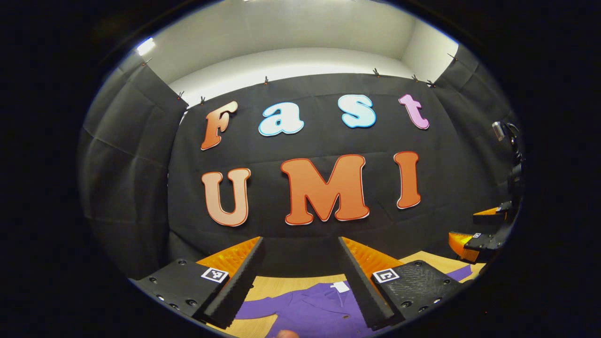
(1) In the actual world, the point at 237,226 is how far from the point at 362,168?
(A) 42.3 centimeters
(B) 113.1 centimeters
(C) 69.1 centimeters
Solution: (C) 69.1 centimeters
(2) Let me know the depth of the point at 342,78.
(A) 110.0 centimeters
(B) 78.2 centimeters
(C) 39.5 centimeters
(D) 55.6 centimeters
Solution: (B) 78.2 centimeters
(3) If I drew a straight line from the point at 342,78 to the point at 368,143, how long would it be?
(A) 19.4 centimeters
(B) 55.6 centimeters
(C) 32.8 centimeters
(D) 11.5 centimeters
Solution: (B) 55.6 centimeters
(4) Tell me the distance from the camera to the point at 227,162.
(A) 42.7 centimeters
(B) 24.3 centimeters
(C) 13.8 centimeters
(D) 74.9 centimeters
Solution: (D) 74.9 centimeters
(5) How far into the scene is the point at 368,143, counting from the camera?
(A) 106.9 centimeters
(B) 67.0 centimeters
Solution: (B) 67.0 centimeters
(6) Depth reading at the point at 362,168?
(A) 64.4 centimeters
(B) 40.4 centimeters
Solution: (A) 64.4 centimeters
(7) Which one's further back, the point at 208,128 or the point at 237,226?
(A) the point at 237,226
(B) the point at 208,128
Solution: (B) the point at 208,128
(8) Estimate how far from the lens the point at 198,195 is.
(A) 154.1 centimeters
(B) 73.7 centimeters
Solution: (B) 73.7 centimeters
